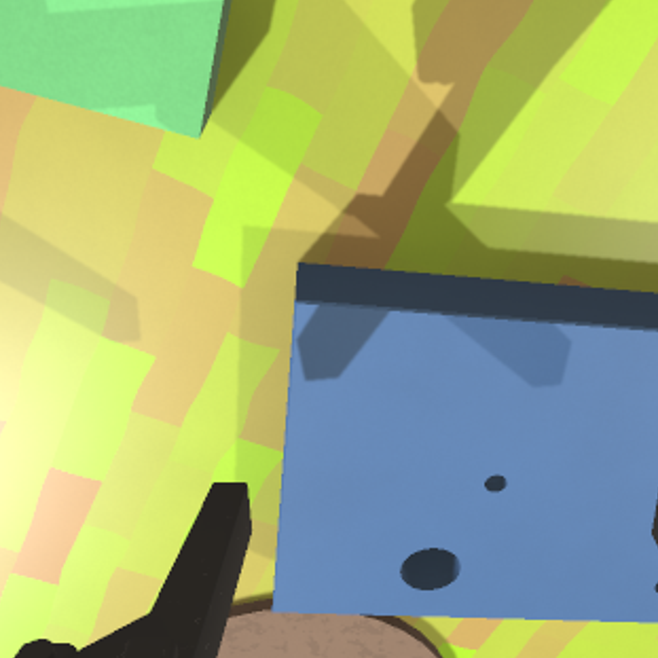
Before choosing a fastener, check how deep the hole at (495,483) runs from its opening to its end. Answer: 3mm.
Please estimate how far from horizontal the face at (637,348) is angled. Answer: 0°.
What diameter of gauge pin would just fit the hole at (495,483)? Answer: 5mm.
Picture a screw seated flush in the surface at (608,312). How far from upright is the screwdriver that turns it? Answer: 90°.
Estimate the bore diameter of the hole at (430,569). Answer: 15mm.
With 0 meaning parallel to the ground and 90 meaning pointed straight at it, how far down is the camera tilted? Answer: 59°.
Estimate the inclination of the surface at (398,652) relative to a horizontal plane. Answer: 0°.
